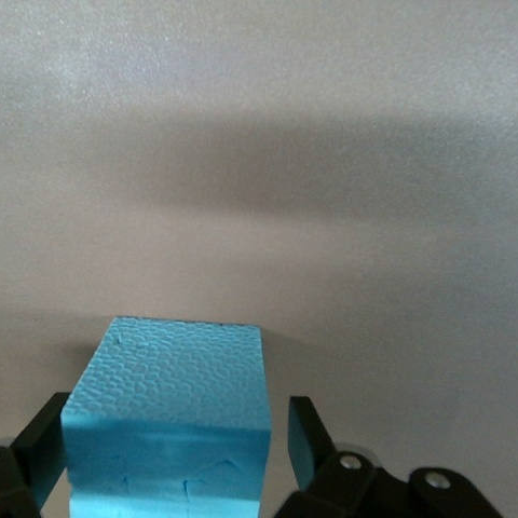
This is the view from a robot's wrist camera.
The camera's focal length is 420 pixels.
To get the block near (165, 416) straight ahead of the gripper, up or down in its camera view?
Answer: up
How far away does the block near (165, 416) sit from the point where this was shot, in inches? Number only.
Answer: 4.6
